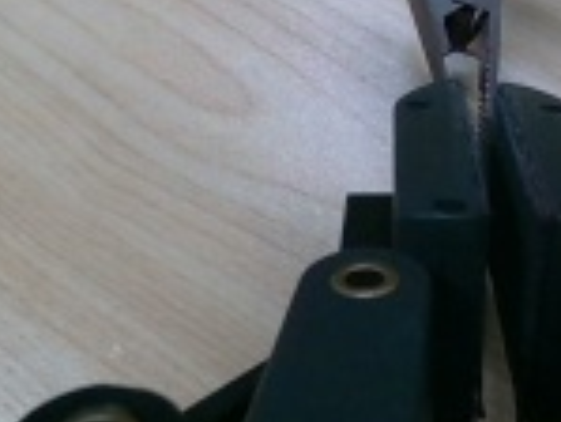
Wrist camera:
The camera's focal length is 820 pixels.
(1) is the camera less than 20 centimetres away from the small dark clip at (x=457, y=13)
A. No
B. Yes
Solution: B
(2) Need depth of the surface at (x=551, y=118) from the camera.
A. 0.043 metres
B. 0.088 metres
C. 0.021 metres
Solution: B
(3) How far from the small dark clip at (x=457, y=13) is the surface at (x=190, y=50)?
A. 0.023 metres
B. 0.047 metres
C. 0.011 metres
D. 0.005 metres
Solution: B
